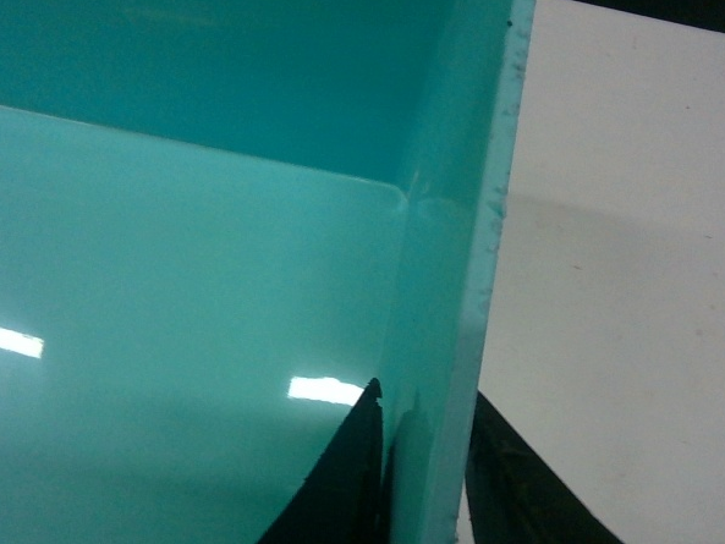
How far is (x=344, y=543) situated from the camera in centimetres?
6.0

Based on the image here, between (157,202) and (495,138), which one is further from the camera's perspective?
(157,202)

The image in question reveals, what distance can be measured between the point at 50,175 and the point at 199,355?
8.3 centimetres

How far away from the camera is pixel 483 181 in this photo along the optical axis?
0.215 feet

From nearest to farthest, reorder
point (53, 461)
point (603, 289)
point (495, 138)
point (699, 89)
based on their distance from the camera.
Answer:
point (495, 138), point (53, 461), point (603, 289), point (699, 89)

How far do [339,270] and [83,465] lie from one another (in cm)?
9.6

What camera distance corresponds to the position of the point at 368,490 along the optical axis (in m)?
0.07

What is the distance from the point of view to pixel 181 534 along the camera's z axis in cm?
13.9

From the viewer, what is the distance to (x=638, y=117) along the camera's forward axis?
0.635ft

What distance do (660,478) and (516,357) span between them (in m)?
0.06

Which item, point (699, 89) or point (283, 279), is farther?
point (699, 89)

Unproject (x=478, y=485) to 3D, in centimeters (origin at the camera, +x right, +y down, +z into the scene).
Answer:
(2.0, 3.6, 8.1)

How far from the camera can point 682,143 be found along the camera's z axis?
19.0 cm

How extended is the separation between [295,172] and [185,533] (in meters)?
0.12

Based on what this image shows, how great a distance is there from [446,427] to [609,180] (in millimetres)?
156

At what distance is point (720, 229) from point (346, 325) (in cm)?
14.3

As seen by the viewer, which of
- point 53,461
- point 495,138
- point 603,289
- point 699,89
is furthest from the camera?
point 699,89

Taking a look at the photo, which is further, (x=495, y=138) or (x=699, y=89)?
(x=699, y=89)

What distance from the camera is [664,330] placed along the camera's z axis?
0.530 ft

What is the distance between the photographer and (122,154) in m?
0.17

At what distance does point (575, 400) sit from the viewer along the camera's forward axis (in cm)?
15.2

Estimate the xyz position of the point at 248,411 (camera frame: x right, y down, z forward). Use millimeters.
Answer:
(-35, 43, 149)

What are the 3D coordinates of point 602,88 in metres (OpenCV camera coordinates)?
(0.098, -0.075, 0.198)
